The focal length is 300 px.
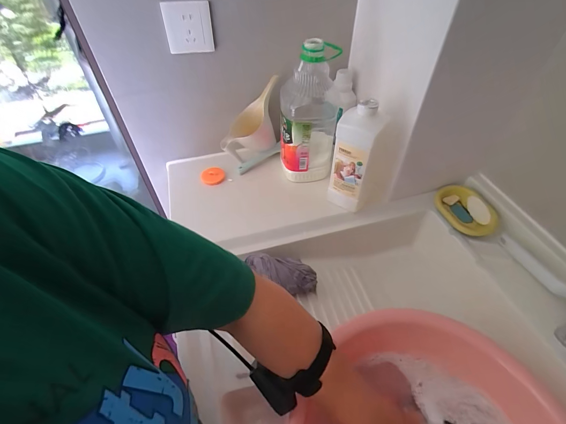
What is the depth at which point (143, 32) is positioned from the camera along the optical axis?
0.580 meters

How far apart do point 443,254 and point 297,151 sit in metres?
0.378

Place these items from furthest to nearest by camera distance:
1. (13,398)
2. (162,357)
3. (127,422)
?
(162,357) → (127,422) → (13,398)

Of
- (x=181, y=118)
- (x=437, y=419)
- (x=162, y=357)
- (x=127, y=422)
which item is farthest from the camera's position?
(x=181, y=118)

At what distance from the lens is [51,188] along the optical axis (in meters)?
0.206

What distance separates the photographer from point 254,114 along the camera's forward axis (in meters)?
0.728

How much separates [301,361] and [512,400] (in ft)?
1.276

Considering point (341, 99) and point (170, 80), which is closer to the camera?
point (170, 80)

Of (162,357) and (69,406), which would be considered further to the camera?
(162,357)

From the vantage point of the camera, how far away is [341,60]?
26.95 inches

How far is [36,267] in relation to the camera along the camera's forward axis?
7.17 inches

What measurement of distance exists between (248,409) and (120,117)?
65.9 cm

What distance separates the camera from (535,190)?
624 mm

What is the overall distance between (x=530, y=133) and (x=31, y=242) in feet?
2.414

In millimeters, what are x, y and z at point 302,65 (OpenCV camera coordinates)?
(37, -283, 580)

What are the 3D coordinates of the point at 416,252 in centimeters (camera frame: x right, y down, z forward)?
(29.5, 8.9, 66.5)

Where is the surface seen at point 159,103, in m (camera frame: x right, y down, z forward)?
(-0.285, -0.252, 0.699)

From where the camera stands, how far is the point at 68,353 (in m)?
0.185

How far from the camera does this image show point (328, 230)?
656 millimetres

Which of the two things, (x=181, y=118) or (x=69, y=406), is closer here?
(x=69, y=406)

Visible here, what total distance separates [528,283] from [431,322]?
231 mm

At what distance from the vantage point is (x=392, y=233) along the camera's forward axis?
716 mm

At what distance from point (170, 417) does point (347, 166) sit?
485 millimetres
